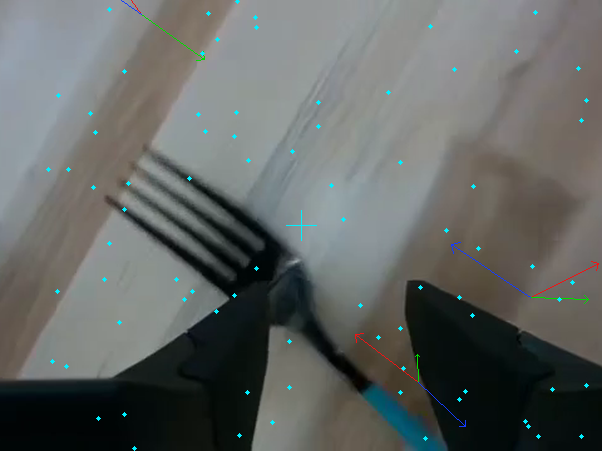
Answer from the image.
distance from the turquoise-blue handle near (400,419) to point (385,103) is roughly ten centimetres
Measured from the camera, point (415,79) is thirteen centimetres away.
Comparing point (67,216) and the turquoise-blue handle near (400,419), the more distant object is point (67,216).
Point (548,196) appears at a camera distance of twelve centimetres.
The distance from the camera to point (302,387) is thirteen centimetres.
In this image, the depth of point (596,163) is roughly twelve centimetres.
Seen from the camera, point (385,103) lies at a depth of fourteen centimetres.
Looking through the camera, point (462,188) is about thirteen centimetres away.
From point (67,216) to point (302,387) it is twelve centimetres.
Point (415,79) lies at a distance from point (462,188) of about four centimetres.
